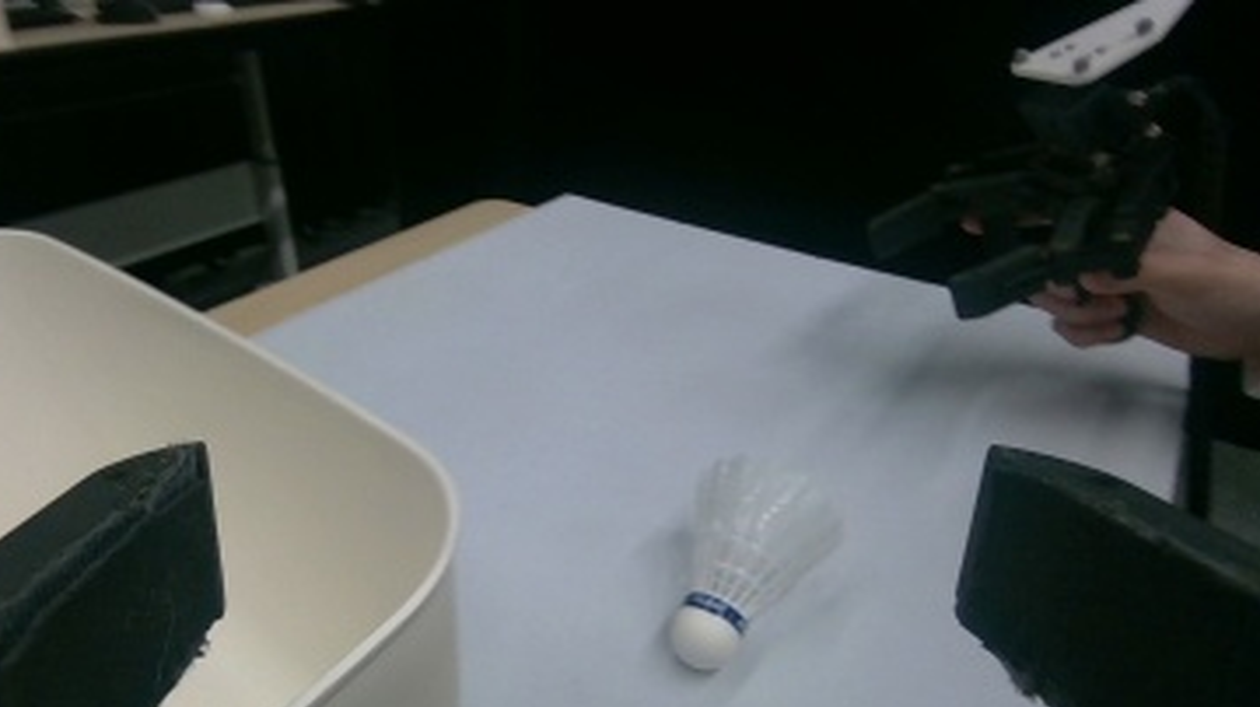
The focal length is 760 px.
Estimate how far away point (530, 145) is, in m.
1.381
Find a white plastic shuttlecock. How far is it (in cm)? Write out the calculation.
Location: (764, 523)
Edges: (677, 610), (801, 477)
Size in the image = √((801 − 677)² + (610 − 477)²) = 182 px
Real size ≈ 7.2 cm
Distance = focal length × real size ÷ size in the image = 760 × 7.2 ÷ 182 = 30.1 cm
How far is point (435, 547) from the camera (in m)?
0.168
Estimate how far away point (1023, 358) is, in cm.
48.7
